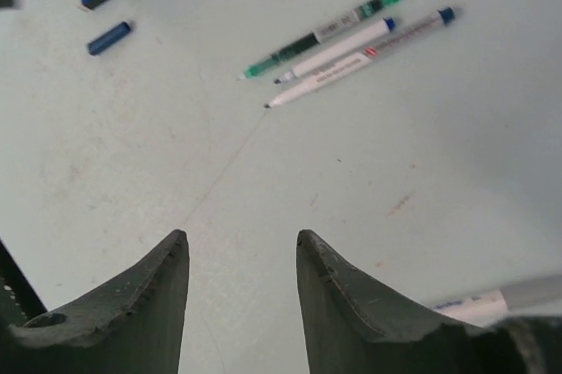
Operator: Which side of the gripper, right or left, faces toward the stubby blue pen cap at (118, 32) in the camera image?
A) right
B) left
Robot: B)
Operator: If the image is rotated 180 degrees, which side of the green pen at (369, 9) does the stubby blue pen cap at (118, 32) end up on: left or right?
A) left
B) right
Robot: B)
